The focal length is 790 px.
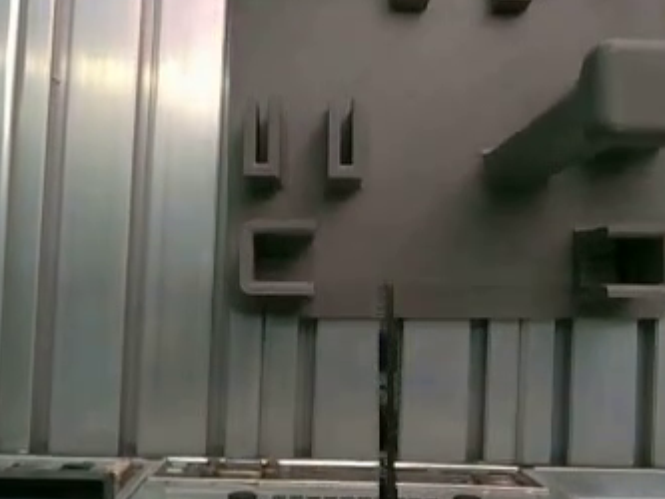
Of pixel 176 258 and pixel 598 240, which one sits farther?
pixel 176 258

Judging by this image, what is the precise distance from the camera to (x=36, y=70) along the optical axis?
1.196 feet

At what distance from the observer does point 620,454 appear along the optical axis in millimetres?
363

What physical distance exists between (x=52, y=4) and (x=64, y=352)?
159mm

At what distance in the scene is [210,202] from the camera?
0.363 m

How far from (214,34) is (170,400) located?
0.552ft

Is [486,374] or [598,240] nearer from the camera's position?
[598,240]

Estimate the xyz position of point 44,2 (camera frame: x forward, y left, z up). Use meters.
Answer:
(0.367, 0.132, 0.113)

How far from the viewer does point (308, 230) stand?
1.049ft

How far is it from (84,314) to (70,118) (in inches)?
3.53

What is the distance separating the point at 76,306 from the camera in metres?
0.357

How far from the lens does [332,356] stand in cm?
36.1

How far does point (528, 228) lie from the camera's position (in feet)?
1.187

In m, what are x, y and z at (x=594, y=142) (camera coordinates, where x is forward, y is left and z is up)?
(0.243, -0.080, 0.033)

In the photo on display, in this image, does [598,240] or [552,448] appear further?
[552,448]

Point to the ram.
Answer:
(388, 406)

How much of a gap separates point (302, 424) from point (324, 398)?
16 millimetres

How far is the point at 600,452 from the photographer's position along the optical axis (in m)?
0.363
